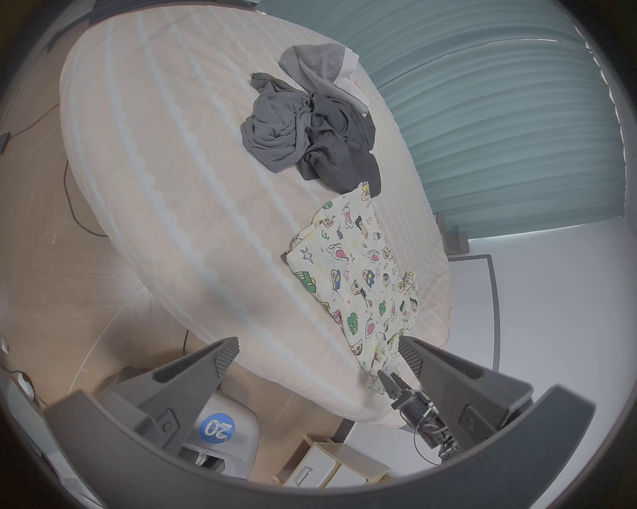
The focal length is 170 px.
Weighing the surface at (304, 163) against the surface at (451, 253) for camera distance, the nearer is the surface at (304, 163).
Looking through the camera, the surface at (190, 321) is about 20.3 centimetres away.
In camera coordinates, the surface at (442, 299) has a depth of 81.9 centimetres.
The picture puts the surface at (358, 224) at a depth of 41.9 centimetres.
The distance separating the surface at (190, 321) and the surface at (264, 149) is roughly 27.7 centimetres.
